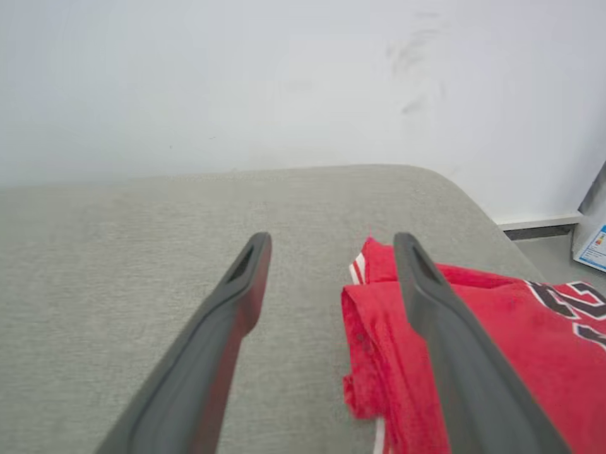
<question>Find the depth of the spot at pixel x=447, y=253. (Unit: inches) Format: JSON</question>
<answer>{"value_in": 11.0}</answer>
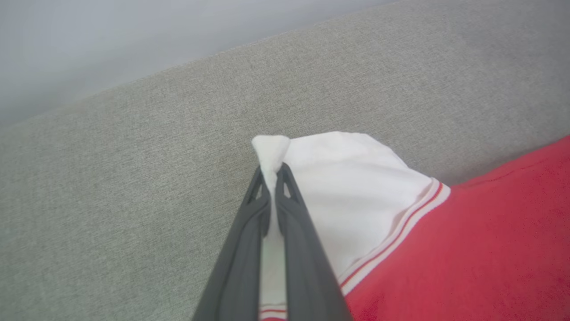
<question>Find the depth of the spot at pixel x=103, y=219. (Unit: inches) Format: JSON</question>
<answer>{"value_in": 6.7}</answer>
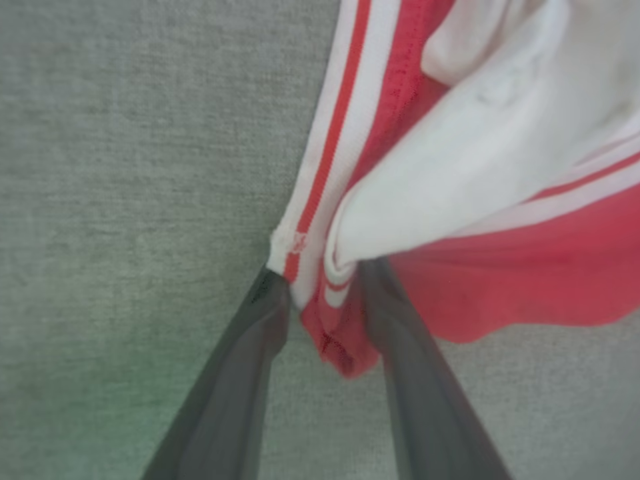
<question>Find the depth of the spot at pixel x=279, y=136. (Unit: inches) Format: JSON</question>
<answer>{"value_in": 3.5}</answer>
